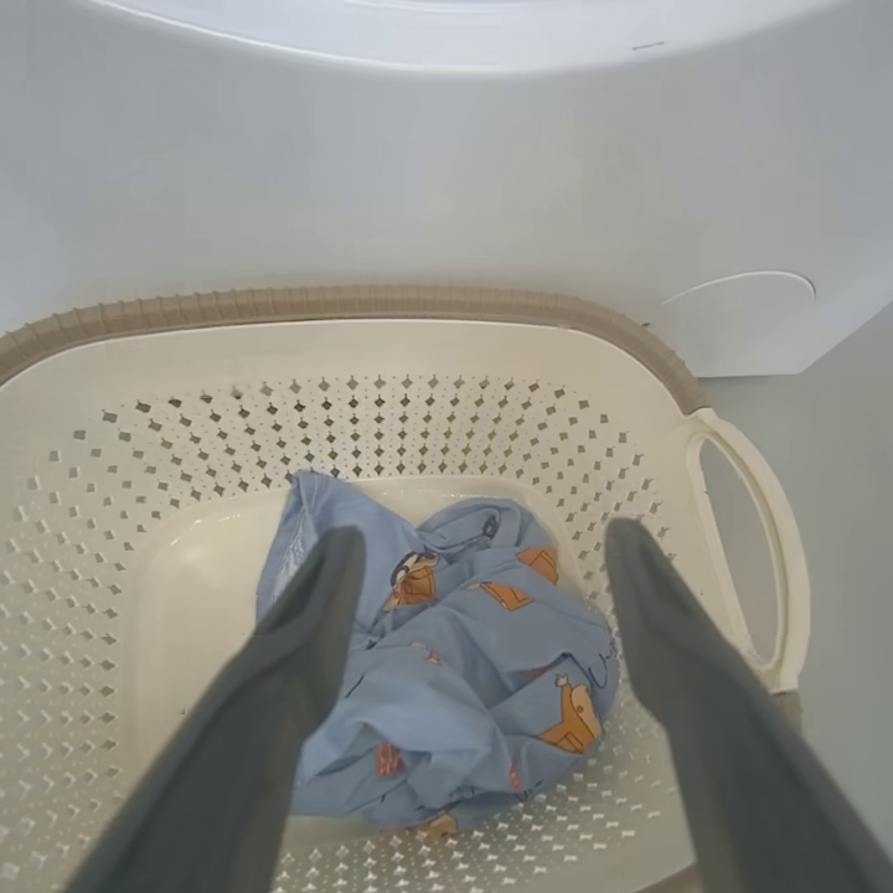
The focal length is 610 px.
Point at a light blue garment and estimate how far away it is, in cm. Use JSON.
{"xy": [460, 727], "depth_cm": 21.6}
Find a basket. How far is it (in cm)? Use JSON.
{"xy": [102, 448], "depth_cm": 24.5}
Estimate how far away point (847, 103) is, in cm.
19.5
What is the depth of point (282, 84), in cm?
16.2
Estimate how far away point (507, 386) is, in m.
0.287
